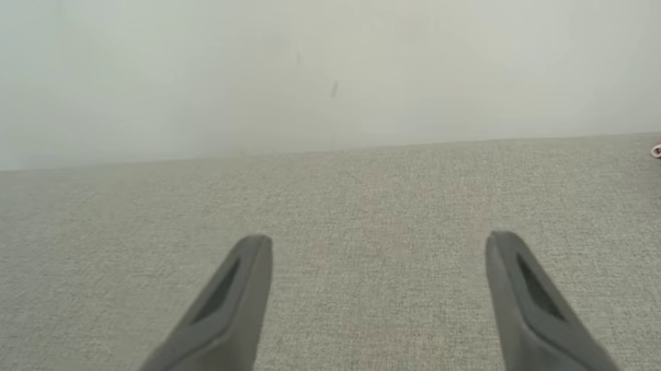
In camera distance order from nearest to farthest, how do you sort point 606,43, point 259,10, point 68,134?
1. point 606,43
2. point 259,10
3. point 68,134

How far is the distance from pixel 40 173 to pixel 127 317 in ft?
0.863

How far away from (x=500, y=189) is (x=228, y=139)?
367mm

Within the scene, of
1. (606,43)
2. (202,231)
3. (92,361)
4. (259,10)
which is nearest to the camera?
(92,361)

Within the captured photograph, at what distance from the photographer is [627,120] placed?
0.515m

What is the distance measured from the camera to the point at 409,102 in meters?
0.553

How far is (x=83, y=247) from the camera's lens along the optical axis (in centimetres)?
33.8

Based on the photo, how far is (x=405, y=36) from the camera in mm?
524

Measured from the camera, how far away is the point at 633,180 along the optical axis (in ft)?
1.030

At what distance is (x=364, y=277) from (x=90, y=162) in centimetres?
50.2

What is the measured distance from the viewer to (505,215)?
0.978 ft

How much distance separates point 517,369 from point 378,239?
8.40 inches

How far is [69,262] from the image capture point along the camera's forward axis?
1.067 ft

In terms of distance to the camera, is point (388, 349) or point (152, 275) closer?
point (388, 349)

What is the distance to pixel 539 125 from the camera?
53.6 cm

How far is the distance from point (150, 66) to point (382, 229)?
38.9 cm

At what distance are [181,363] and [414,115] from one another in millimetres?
505

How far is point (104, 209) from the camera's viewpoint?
383 mm

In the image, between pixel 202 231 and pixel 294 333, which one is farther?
pixel 202 231

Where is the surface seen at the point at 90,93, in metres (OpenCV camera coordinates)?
(-0.259, -0.099, 0.622)

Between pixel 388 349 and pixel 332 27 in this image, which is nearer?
pixel 388 349

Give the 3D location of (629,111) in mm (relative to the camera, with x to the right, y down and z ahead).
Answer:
(300, -77, 510)

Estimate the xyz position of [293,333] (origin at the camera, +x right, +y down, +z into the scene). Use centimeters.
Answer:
(-1.7, 6.8, 24.2)
